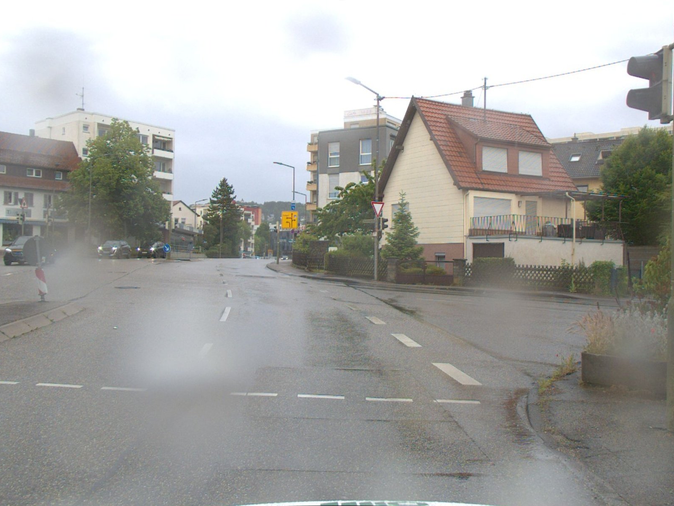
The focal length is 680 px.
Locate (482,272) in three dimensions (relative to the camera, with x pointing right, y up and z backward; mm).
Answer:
(6118, -781, -28528)

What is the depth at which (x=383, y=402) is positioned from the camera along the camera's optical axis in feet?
22.9

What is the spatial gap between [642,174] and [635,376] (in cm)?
3621

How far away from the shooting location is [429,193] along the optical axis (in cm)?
3520

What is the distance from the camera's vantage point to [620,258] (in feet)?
109

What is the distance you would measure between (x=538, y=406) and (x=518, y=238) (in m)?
24.4

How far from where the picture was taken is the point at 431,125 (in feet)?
114

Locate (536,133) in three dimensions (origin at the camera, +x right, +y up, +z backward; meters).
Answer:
(11.43, 6.51, -38.78)

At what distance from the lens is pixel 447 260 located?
2942cm

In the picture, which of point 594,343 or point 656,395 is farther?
point 594,343

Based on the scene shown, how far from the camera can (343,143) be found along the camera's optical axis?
2521 inches

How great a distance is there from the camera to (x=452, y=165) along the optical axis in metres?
33.1

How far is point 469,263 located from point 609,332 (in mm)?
25122

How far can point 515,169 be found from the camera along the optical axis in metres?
35.0

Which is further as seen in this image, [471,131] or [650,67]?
[471,131]

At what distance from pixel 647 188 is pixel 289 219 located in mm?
32235

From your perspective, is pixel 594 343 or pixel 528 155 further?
pixel 528 155

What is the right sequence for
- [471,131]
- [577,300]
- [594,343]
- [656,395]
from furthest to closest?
[471,131] → [577,300] → [594,343] → [656,395]

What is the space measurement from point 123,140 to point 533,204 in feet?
172

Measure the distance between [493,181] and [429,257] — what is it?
192 inches

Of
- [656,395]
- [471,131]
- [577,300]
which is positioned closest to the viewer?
[656,395]

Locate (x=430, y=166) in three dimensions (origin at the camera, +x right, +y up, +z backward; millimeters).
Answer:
(4822, 4257, -35162)

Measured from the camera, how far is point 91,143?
73533 mm
